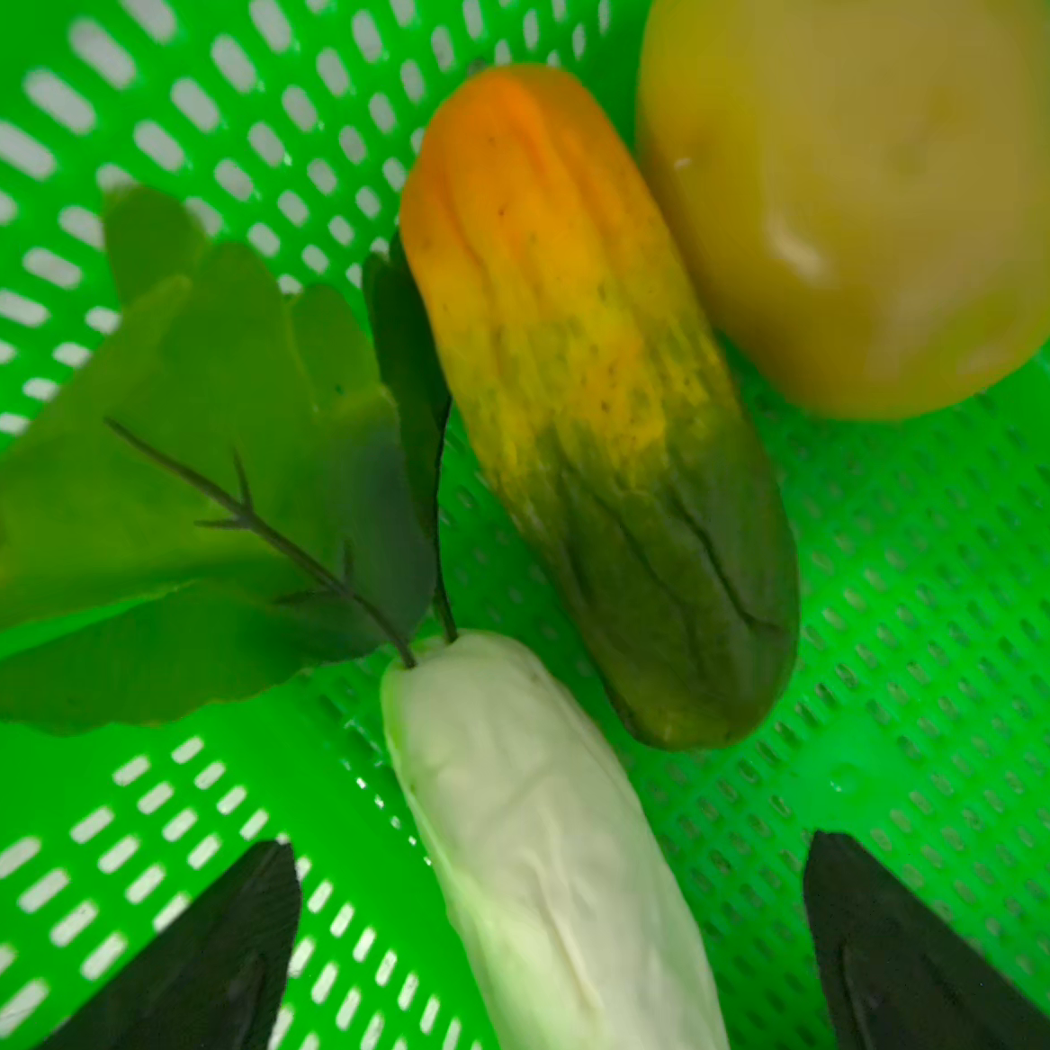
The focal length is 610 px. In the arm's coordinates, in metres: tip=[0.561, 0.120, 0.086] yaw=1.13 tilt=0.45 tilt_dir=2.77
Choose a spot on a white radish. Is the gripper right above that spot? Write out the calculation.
White radish: pixel (550, 869)
Going straight down, the gripper lands at: (539, 814)
Gap right in the picture: about 0.002 m
Gap up in the picture: about -0.008 m
Picture right, in the arm's axes = (cos(yaw), sin(yaw)) = (cos(1.13), sin(1.13)) = (0.427, 0.904)
Picture up, in the arm's axes = (-sin(yaw), cos(yaw)) = (-0.904, 0.427)
Move = gap right * picture right + gap up * picture up = 0.002 * (0.427, 0.904) + (-0.008) * (-0.904, 0.427) = (0.008, -0.002) m
Target = tip + move = (0.561, 0.120) + (0.008, -0.002) = (0.569, 0.118) m
Distance to move = sqrt(0.008^2 + (-0.002)^2) = 0.008 m
Lined up (within 0.02 m)? 0.008 < 0.02, so yes
